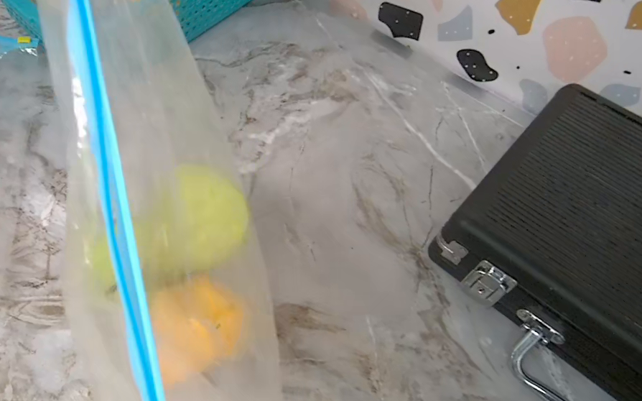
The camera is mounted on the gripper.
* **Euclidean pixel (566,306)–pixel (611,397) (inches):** 3.5
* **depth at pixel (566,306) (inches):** 16.1
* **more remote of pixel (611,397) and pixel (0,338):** pixel (611,397)
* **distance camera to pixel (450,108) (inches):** 23.2
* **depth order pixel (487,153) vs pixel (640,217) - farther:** pixel (487,153)
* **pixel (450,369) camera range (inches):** 16.6
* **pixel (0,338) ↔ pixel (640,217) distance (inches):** 20.4
